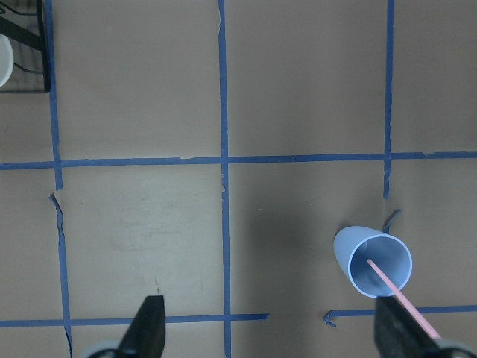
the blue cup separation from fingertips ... 11.6 in.
